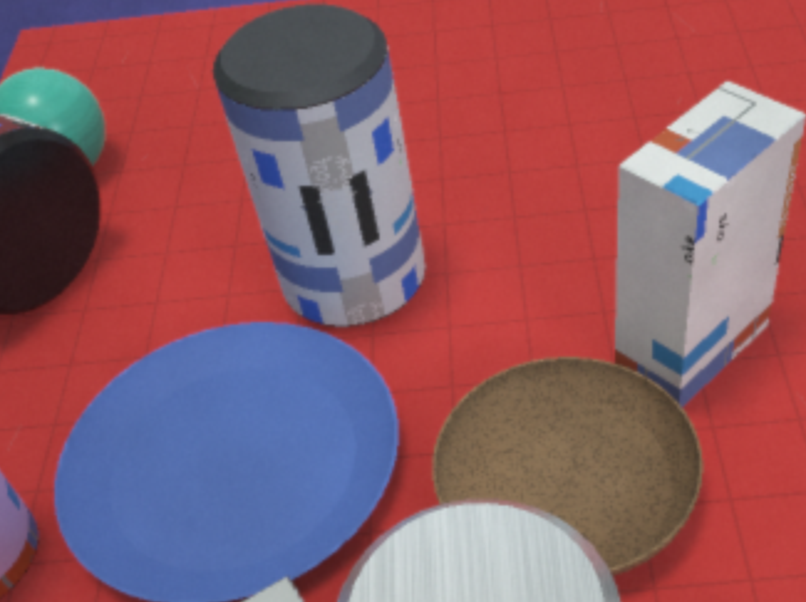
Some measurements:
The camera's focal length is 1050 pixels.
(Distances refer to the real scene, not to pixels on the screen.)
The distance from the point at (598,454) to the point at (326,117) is 16.1 cm.
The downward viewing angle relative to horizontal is 45°.
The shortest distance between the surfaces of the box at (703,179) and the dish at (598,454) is 0.7 cm.
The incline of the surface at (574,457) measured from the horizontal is 0°.
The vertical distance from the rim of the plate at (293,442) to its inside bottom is 0.9 cm.
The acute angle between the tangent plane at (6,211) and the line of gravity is 0°.
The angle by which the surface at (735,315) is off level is 90°.
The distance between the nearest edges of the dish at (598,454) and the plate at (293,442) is 1.7 cm.
